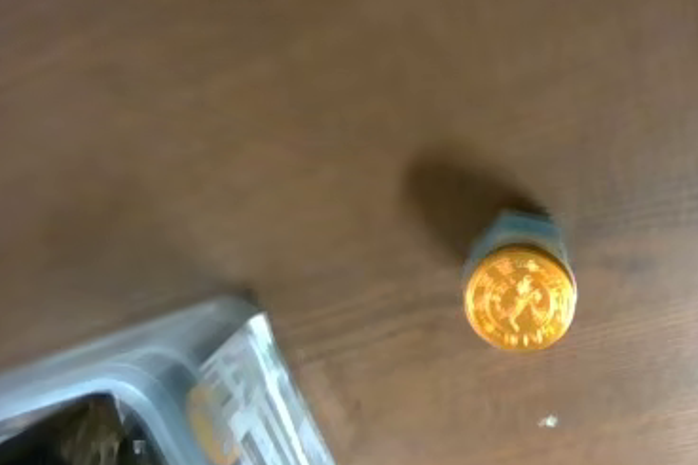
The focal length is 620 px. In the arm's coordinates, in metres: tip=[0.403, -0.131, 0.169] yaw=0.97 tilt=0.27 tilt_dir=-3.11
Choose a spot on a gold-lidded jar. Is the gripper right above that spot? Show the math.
Gold-lidded jar: pixel (520, 283)
Going straight down, the gripper lands at: (489, 199)
Gap right in the picture ≈ 0.014 m
Gap up in the picture ≈ -0.019 m
Picture right, in the arm's axes = (cos(yaw), sin(yaw)) = (cos(0.97), sin(0.97)) = (0.565, 0.825)
Picture up, in the arm's axes = (-sin(yaw), cos(yaw)) = (-0.825, 0.565)
Move = gap right × picture right + gap up × picture up = 0.014 × (0.565, 0.825) + (-0.019) × (-0.825, 0.565) = (0.024, 0.001) m
Goal = tip + move = (0.403, -0.131) + (0.024, 0.001) = (0.427, -0.130) m
Distance to move = √(0.024² + 0.001²) = 0.024 m
Lined up (within 0.02 m)? 0.024 ≥ 0.02, so no
